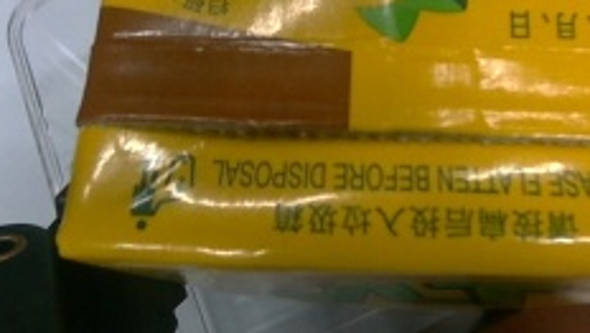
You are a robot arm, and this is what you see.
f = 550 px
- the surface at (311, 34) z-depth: 6.7 cm.
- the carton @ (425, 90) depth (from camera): 6.4 cm.
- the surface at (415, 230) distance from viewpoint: 6.1 cm.
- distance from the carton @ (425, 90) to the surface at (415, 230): 1.7 cm.
